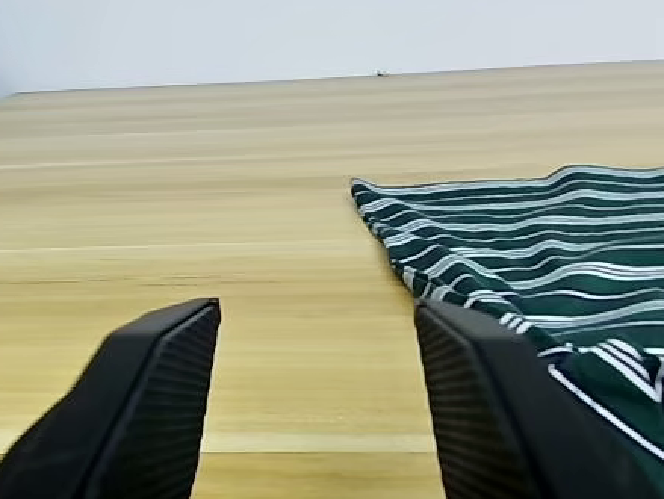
Query: camera to the spot at pixel 369,495 distance pls
Tell me briefly.
Result: Roughly 5.6 in from the viewpoint.
Query: camera to the spot at pixel 537,121 distance pls
Tell me briefly.
Result: Roughly 19.0 in from the viewpoint.
Query: camera to the spot at pixel 268,377 distance pls
Tell me briefly.
Result: Roughly 7.4 in from the viewpoint.
Query: camera to the spot at pixel 259,461 distance pls
Tell me briefly.
Result: Roughly 6.0 in from the viewpoint.
Query: camera to the spot at pixel 183,94 distance pls
Tell me briefly.
Result: Roughly 25.1 in from the viewpoint.
